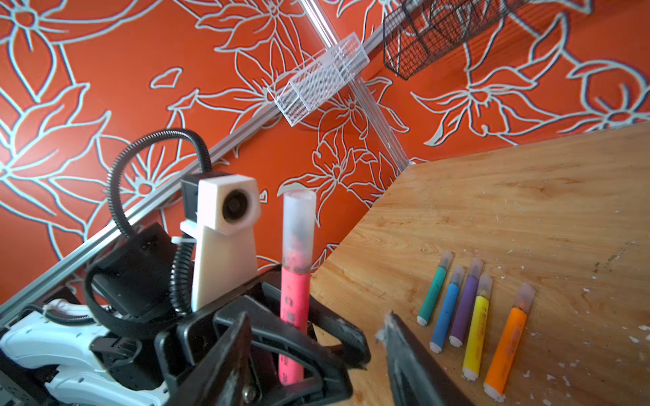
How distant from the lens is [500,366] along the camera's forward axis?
24.6cm

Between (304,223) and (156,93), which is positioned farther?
(156,93)

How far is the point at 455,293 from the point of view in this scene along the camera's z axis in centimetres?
34.2

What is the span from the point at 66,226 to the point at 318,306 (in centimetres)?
65.6

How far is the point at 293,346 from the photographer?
10.6 cm

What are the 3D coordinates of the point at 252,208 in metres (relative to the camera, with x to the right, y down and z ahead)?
(-0.044, 0.008, 0.153)

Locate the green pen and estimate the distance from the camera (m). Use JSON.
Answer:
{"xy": [433, 293], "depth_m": 0.363}

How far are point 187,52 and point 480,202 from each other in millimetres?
777

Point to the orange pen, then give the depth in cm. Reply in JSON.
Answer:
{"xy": [506, 345], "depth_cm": 25.7}

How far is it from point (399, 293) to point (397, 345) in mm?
379

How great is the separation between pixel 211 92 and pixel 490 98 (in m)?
0.70

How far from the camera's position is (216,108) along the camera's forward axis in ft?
2.04

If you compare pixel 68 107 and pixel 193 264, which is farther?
pixel 68 107

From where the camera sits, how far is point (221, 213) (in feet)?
0.44

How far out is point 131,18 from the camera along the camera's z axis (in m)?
0.55

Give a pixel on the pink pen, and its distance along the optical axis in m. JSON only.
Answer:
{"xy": [294, 316], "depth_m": 0.116}

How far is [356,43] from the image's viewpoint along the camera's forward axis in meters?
0.64

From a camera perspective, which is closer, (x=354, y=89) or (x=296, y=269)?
(x=296, y=269)

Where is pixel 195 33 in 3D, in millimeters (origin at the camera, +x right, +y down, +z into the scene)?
(-323, -404, 602)

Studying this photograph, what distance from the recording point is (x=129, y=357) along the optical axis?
211mm
